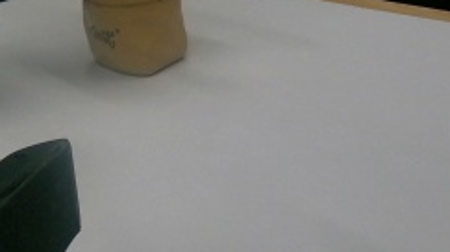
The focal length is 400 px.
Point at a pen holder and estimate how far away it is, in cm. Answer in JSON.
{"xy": [134, 26], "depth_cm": 29.7}
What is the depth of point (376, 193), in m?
0.20
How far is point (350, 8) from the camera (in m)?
0.42
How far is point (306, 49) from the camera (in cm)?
34.7
